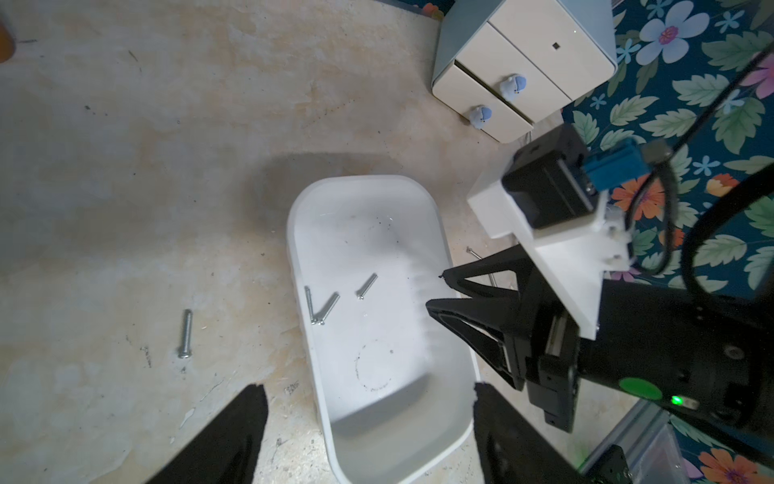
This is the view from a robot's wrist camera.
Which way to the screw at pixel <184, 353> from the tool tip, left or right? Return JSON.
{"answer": "left"}

